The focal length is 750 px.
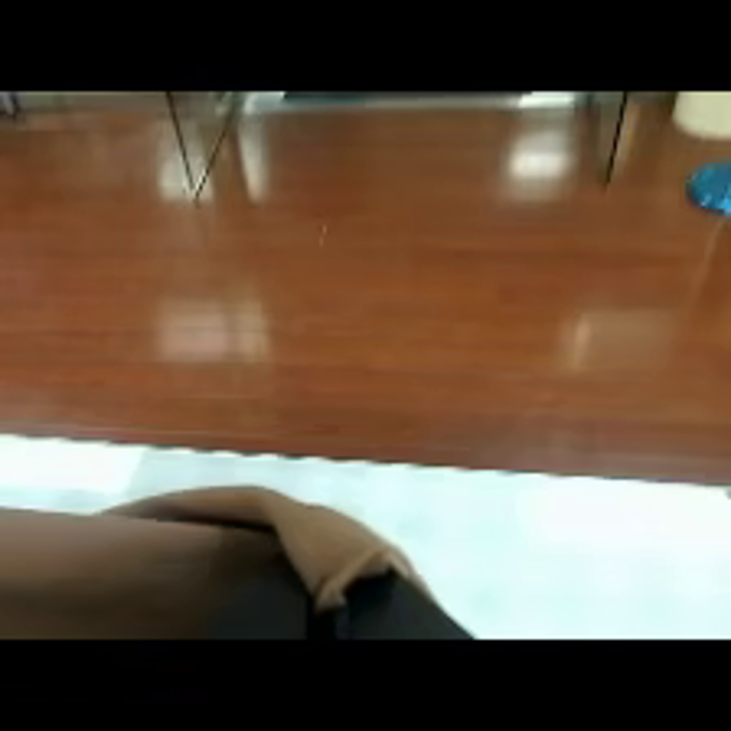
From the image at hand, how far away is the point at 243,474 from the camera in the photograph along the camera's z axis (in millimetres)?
841

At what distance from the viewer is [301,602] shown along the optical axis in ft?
0.506

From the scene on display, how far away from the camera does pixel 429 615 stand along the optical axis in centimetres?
14.4
